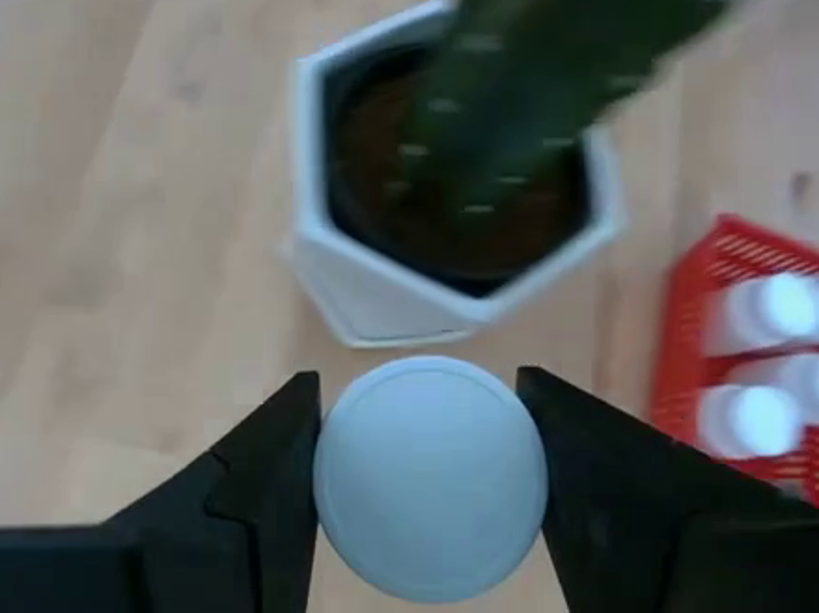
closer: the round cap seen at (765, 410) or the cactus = the cactus
